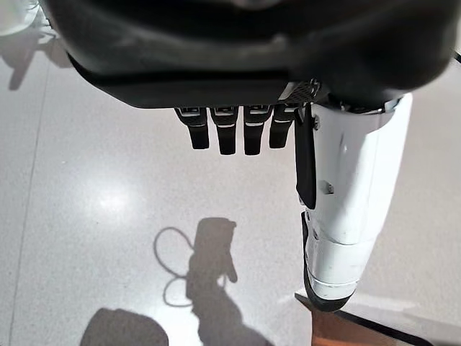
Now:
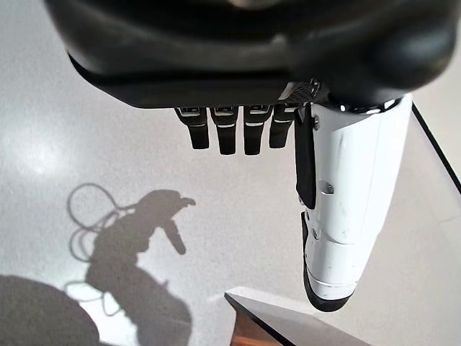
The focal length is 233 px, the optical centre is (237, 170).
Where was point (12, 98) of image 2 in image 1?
[89, 149]
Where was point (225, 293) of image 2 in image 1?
[296, 294]
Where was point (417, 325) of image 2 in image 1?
out of view
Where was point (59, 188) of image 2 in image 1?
[132, 213]
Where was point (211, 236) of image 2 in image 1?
[269, 238]
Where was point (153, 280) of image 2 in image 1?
[222, 284]
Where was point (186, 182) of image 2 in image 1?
[236, 191]
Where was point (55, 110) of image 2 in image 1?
[120, 151]
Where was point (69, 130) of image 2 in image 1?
[133, 164]
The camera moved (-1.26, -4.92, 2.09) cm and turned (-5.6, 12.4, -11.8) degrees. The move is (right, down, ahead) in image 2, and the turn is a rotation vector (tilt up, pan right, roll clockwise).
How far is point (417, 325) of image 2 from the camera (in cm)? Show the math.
Match in image 1: out of view, so can't triangulate
Depth by eye ≈ 72.3 cm
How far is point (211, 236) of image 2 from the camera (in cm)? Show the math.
Match in image 1: (269, 238)
Lens distortion: small
With the camera's turn undone = (269, 238) rotated by (5.6, -12.4, 11.8) degrees = (207, 214)
Parallax in y = 214 - 236 = -22 px
Pixels from centre = 214 - 170 = 44 px
Depth = (focal length * move down - pixels from centre * move ahead) / parallax = (233 * (-4.92) - 44 * 2.09) / (-22) = (-1146.36 - 91.96) / (-22) = -1238.32 / (-22) = 56.3 cm
